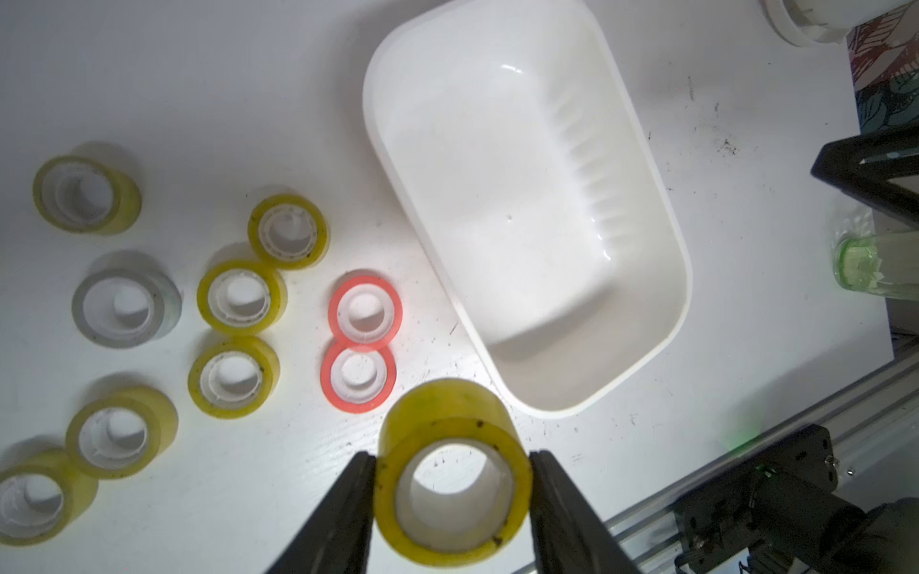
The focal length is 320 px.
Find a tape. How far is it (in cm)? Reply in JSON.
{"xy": [438, 529], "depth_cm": 9.2}
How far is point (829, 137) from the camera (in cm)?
34.2
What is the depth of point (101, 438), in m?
0.20
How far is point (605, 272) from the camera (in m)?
0.28
